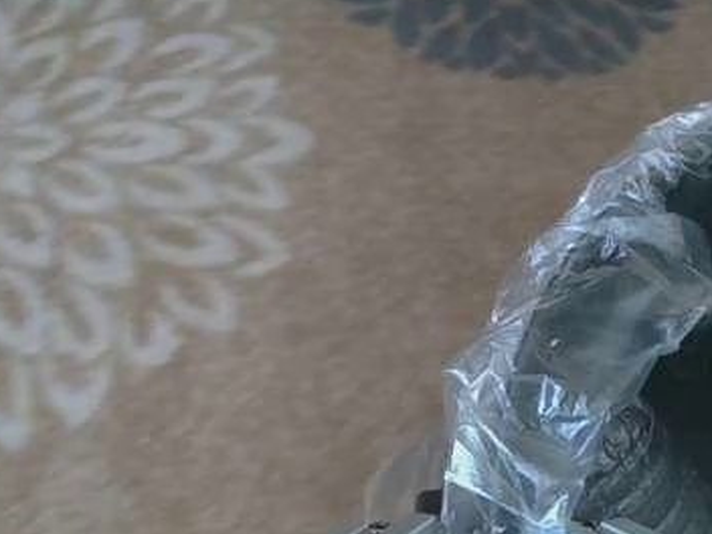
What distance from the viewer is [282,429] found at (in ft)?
1.585

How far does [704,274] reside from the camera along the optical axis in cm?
16.2

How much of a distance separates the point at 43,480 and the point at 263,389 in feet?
0.436

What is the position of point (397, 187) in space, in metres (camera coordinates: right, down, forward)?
(0.031, -0.057, 0.581)

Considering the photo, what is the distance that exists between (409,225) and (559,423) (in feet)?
1.373

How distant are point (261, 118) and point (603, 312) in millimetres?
472

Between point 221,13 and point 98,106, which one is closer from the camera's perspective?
point 98,106

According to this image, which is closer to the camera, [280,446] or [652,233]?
[652,233]

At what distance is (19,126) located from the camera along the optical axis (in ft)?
1.897

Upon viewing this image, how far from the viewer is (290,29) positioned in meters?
0.647

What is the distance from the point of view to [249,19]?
25.50 inches

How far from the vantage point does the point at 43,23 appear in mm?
626

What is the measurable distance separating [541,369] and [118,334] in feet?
1.302

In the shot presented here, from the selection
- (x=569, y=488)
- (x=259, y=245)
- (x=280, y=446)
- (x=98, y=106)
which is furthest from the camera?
(x=98, y=106)

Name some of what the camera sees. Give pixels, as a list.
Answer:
- clear liner (587, 330)

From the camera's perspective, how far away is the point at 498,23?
2.204 feet

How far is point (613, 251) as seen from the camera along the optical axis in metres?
0.161

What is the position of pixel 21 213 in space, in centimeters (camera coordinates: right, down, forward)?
(-21.7, -3.4, 54.3)
